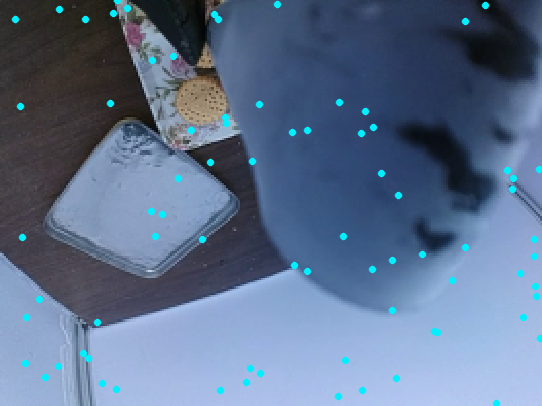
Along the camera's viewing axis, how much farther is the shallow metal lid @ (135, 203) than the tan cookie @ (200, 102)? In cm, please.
The shallow metal lid @ (135, 203) is farther by 6.4 cm.
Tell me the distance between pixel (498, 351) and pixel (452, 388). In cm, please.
Just about 13.5 cm.
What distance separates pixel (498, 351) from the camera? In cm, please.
I'd say 38.4 cm.
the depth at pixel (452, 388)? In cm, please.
Pixel (452, 388) sits about 36.2 cm away.
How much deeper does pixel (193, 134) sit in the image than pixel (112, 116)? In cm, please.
3.7 cm farther.
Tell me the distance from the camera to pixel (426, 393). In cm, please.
I'd estimate 36.7 cm.
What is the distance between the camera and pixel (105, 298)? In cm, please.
41.0 cm.
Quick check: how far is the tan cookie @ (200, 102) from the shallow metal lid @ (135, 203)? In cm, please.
Around 14.3 cm, point to point.
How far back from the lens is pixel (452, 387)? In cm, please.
About 36.5 cm.
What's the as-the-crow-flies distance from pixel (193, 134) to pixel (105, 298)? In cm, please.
About 33.0 cm, straight-line.
